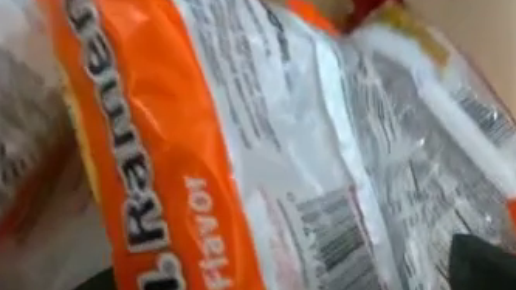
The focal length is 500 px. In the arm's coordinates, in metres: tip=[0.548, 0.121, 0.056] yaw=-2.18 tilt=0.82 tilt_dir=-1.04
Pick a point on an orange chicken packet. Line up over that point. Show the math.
Orange chicken packet: at (270, 217)
Where the gripper would land: (304, 271)
Gap right in the image ≈ -0.022 m
Gap up in the image ≈ 0.002 m
Image right, in the arm's axes = (cos(yaw), sin(yaw)) = (cos(-2.18), sin(-2.18)) = (-0.572, -0.820)
Image up, in the arm's axes = (-sin(yaw), cos(yaw)) = (0.820, -0.572)
Move = gap right × image right + gap up × image up = -0.022 × (-0.572, -0.820) + 0.002 × (0.820, -0.572) = (0.014, 0.017) m
New position = tip + move = (0.548, 0.121) + (0.014, 0.017) = (0.562, 0.138) m
Distance to move = √(0.014² + 0.017²) = 0.022 m
Lined up before the move (within 0.02 m)? 0.022 ≥ 0.02, so no
